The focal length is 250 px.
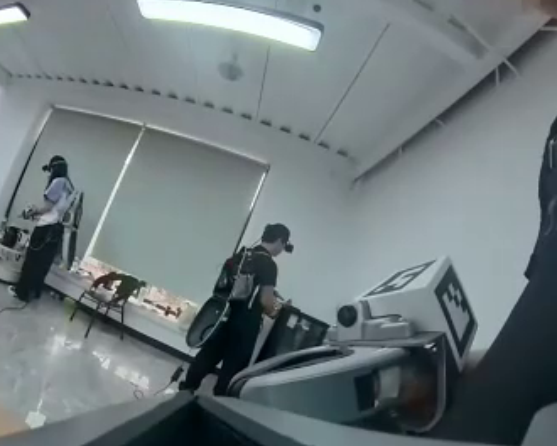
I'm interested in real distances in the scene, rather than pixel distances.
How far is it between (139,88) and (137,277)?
2541 mm

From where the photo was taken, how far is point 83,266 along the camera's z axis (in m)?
2.495

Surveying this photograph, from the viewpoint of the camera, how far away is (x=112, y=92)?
2.974 m

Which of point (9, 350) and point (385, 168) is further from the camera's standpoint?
point (385, 168)

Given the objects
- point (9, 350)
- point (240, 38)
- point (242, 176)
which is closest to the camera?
point (9, 350)

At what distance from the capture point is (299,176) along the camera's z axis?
3241 millimetres

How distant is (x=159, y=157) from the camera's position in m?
3.058

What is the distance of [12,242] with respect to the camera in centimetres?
184.5

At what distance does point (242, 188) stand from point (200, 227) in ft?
2.327

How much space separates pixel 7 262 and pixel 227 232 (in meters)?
2.674

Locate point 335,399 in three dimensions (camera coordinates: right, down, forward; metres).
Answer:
(0.033, 0.084, 0.112)

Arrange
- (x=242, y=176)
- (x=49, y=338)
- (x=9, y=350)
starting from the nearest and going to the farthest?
1. (x=9, y=350)
2. (x=49, y=338)
3. (x=242, y=176)

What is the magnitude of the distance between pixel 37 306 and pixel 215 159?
8.997ft

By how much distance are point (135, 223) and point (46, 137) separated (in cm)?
217.3

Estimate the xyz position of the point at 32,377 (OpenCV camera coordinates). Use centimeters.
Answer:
(-142.5, 91.4, 86.1)

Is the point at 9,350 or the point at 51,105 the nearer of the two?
the point at 9,350

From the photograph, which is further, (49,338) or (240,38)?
(240,38)

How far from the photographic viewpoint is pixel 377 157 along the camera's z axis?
2.761 metres

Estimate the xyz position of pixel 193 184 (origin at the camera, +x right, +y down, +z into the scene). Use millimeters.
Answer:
(-1026, -497, 3059)

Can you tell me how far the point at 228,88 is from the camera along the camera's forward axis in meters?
2.712

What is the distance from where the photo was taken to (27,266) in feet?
5.673

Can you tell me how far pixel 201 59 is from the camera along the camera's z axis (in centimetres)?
234.7

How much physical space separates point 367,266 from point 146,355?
2.394m
